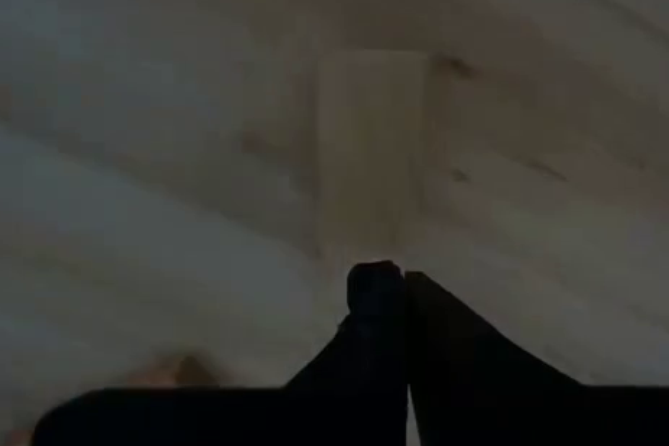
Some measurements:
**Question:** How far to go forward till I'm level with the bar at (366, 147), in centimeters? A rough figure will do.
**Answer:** 3 cm

